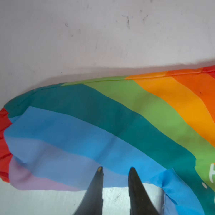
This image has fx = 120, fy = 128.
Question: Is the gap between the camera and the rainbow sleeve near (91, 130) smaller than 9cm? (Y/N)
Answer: N

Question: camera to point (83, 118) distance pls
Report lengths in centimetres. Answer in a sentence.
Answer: Point (83, 118) sits about 14.1cm away.

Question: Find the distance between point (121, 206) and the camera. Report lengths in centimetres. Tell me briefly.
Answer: About 16.9cm from the camera.

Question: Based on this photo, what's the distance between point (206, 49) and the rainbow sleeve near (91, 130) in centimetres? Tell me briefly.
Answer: ~22.8cm

